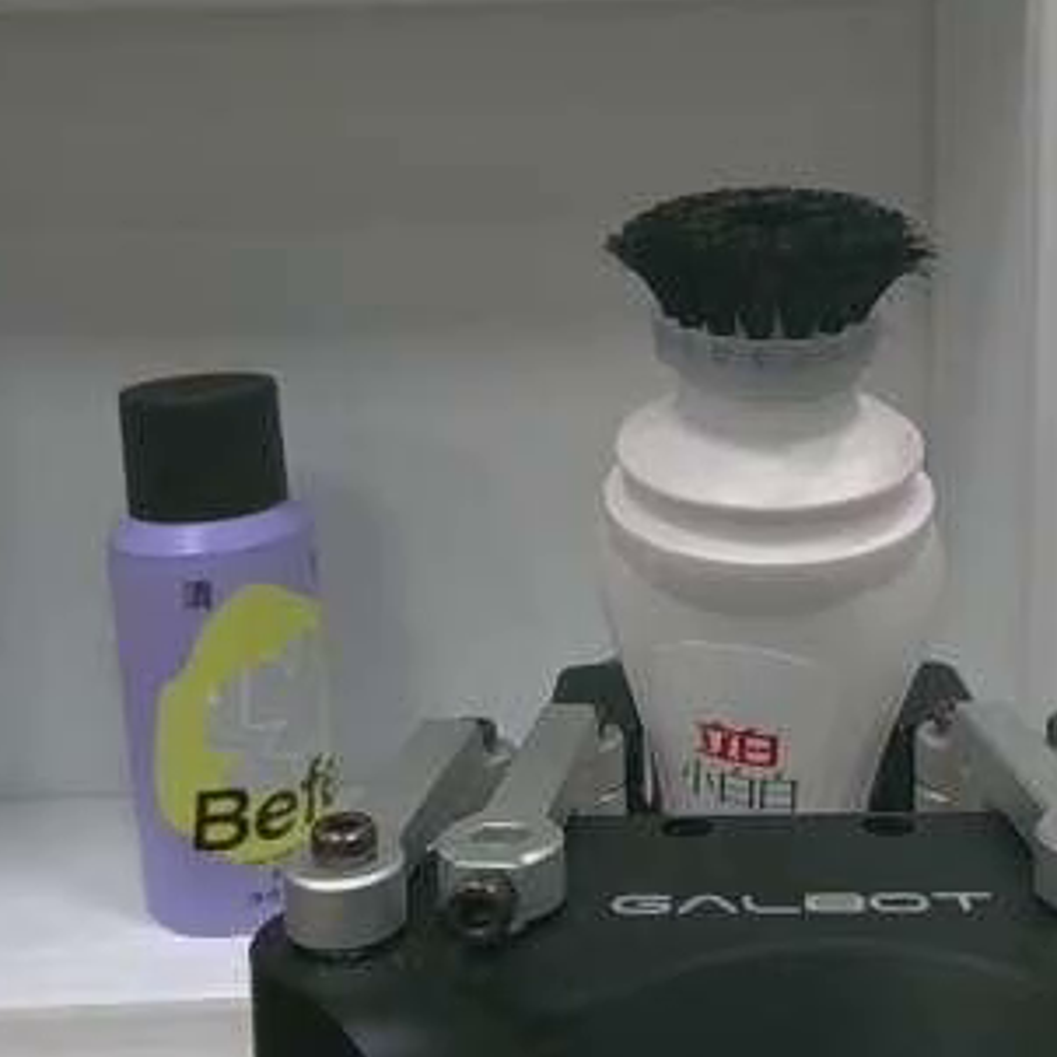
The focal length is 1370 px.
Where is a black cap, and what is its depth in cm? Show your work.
Pixel: (201, 432)
Edges: (122, 454), (283, 440)
Apparent size = √((283 − 122)² + (454 − 440)²) = 162 px
Actual size ≈ 3.3 cm
Distance = focal length × actual size / apparent size = 1370 × 3.3 / 162 = 27.9 cm
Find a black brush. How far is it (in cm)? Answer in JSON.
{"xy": [761, 257], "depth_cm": 15.8}
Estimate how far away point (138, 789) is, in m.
0.304
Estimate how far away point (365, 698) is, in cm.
37.1
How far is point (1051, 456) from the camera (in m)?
0.254
